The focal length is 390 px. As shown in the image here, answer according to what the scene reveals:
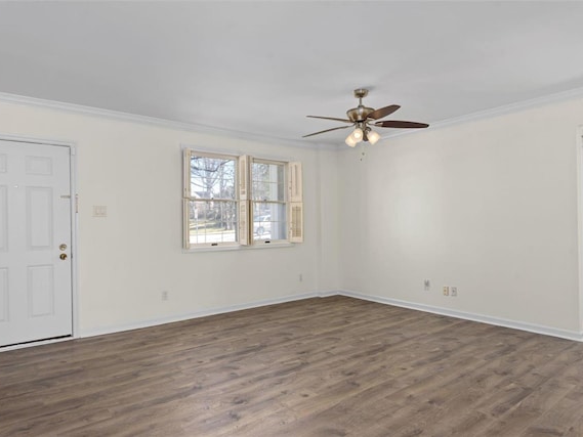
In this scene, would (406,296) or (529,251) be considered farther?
(406,296)

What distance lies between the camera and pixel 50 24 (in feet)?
8.55

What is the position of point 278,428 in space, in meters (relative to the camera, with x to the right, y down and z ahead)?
(-0.08, 1.31, 2.42)

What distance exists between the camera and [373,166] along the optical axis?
618cm

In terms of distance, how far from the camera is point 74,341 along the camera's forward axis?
428cm

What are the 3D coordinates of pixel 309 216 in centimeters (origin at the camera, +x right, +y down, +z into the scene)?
(31, -3, 656)

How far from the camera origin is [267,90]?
3.94 meters

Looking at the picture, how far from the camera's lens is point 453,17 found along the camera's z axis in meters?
2.55

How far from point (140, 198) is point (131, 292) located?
1161 millimetres

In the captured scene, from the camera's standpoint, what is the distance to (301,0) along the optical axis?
7.69 feet

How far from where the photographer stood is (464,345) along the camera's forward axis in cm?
393

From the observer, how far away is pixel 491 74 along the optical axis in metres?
3.52

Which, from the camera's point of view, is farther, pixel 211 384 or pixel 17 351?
pixel 17 351

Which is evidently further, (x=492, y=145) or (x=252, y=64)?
(x=492, y=145)

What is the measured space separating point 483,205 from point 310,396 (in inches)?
131

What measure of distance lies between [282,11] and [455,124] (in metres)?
3.39

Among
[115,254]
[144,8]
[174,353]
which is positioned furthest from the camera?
[115,254]

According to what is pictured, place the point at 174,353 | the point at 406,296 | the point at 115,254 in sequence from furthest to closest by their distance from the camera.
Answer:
the point at 406,296 → the point at 115,254 → the point at 174,353

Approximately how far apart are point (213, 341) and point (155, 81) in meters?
2.70

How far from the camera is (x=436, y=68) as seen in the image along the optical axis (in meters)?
3.39

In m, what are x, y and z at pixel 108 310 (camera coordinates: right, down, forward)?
(-2.15, 1.08, 4.59)

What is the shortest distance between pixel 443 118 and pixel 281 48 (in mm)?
2867

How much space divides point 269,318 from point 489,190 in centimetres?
321
